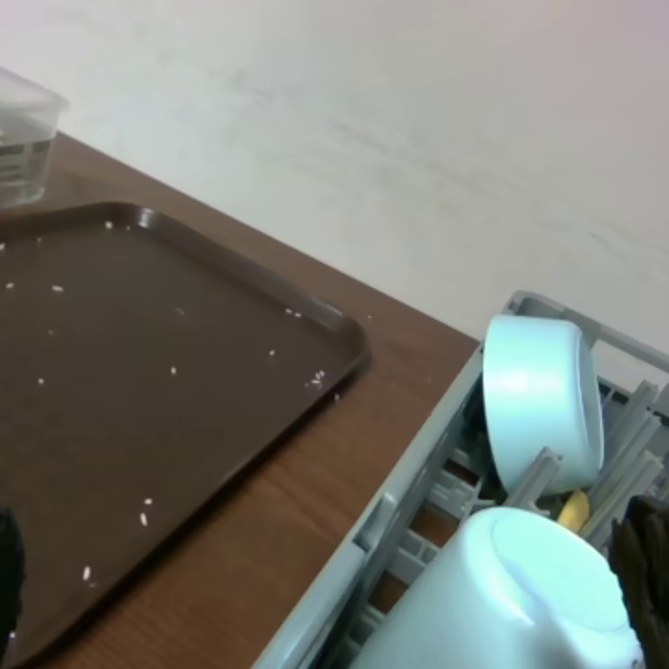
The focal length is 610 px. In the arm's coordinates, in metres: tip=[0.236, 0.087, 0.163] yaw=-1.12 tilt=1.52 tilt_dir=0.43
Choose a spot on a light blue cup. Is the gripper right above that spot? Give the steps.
Light blue cup: at (537, 365)
Spot straight below the gripper: below the picture
Gap right in the picture ≈ 0.152 m
Gap up in the picture ≈ 0.224 m
Picture right, in the arm's axes = (cos(yaw), sin(yaw)) = (cos(-1.12), sin(-1.12)) = (0.436, -0.900)
Picture up, in the arm's axes = (-sin(yaw), cos(yaw)) = (0.900, 0.436)
Move = gap right × picture right + gap up × picture up = 0.152 × (0.436, -0.900) + 0.224 × (0.900, 0.436) = (0.268, -0.039) m
Target = tip + move = (0.236, 0.087) + (0.268, -0.039) = (0.504, 0.048) m
Distance to move = √(0.268² + (-0.039)²) = 0.271 m
Lined up (within 0.02 m)? 0.271 ≥ 0.02, so no
